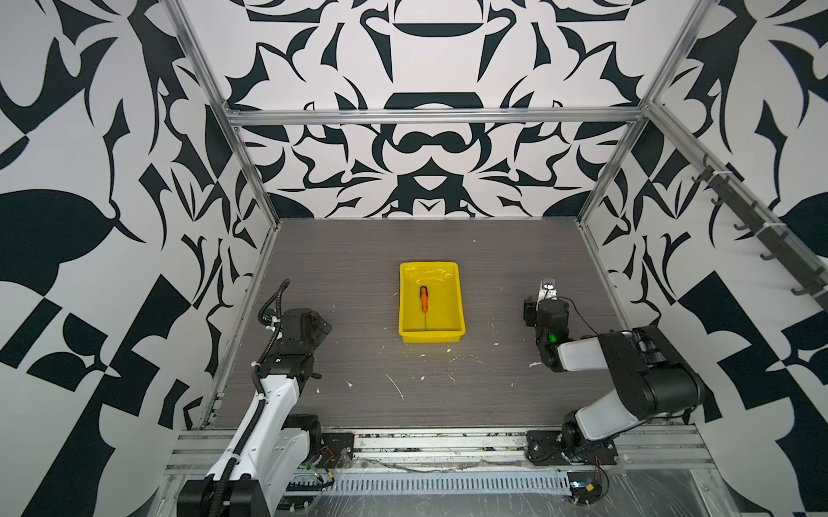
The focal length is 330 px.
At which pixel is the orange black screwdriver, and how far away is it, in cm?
(424, 291), 100.1 cm
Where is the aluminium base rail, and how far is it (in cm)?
(639, 448), 77.0 cm
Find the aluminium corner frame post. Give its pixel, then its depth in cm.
(201, 58), 82.4 cm
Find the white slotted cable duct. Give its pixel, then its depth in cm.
(340, 484), 71.5 cm
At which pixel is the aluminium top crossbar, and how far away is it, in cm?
(393, 116), 96.9 cm
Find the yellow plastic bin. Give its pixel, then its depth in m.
(444, 324), 0.967 m
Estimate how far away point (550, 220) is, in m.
1.269
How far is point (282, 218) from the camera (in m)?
1.286
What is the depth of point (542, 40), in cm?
81.8
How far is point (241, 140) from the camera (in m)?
1.012
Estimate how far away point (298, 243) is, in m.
1.214
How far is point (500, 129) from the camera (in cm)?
101.1
